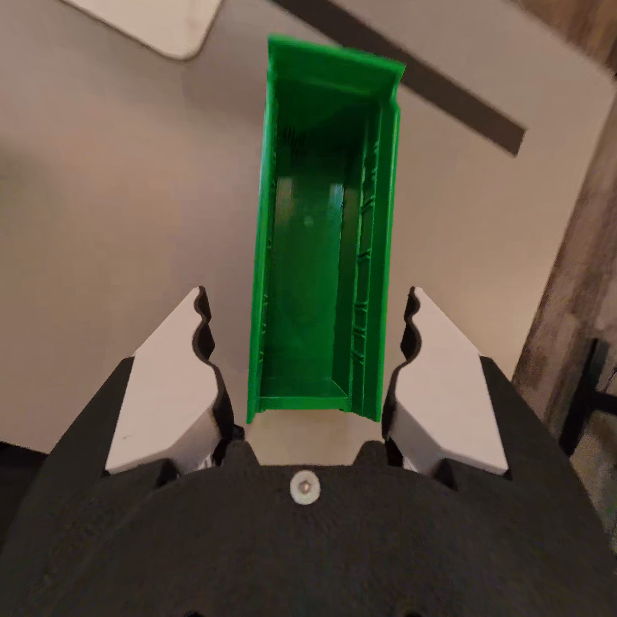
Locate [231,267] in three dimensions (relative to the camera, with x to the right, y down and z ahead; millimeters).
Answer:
(-91, -48, 306)

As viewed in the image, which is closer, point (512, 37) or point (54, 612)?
point (54, 612)

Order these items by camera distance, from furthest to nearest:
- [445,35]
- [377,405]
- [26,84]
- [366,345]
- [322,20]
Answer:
1. [445,35]
2. [322,20]
3. [26,84]
4. [366,345]
5. [377,405]

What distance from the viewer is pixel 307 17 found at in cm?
31.6

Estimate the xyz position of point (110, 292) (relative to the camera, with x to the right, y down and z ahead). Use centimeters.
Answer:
(-21.7, -1.8, 28.4)

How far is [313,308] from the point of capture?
30.2cm

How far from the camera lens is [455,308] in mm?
356

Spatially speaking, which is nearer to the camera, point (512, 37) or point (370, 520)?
point (370, 520)

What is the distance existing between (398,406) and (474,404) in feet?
0.068

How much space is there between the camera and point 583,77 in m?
0.385

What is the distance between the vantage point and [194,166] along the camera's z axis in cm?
29.7

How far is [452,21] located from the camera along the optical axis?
0.348 meters

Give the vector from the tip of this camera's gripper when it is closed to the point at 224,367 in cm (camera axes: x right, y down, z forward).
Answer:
(-10.0, 8.5, 15.4)

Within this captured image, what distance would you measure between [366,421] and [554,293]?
4.496 feet

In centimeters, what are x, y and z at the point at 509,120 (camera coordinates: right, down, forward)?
(28.4, -26.6, 36.5)

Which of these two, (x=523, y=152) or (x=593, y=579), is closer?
(x=593, y=579)

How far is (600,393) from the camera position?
1144 millimetres

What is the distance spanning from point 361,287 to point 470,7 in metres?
0.438

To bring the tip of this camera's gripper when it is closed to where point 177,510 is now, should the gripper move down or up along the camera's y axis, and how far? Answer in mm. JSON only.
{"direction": "down", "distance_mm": 51}

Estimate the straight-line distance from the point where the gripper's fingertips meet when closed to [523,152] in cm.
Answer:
43.0

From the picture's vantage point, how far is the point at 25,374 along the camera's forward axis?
0.891 feet

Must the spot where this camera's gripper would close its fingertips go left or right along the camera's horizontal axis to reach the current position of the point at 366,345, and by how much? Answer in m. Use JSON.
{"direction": "right", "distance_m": 0.051}

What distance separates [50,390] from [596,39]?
2.290 meters

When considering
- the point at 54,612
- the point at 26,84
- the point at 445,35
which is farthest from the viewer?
the point at 445,35

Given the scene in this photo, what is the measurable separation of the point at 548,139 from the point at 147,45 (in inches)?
21.07

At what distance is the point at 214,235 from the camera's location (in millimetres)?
302

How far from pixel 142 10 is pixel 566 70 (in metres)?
0.567
